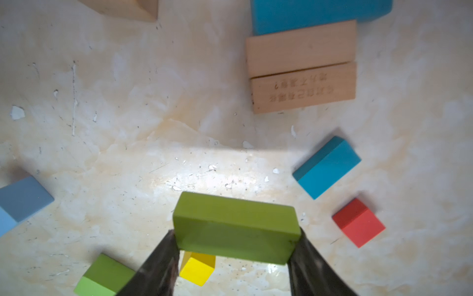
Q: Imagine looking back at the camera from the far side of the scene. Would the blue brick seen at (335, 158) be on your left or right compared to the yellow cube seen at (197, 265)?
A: Left.
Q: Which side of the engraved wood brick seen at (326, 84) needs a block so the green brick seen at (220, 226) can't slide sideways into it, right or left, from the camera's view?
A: Left.
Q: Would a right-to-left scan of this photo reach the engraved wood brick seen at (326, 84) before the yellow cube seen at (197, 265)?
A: Yes.
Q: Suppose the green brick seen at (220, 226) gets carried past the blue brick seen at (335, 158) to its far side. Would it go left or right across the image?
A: Right.
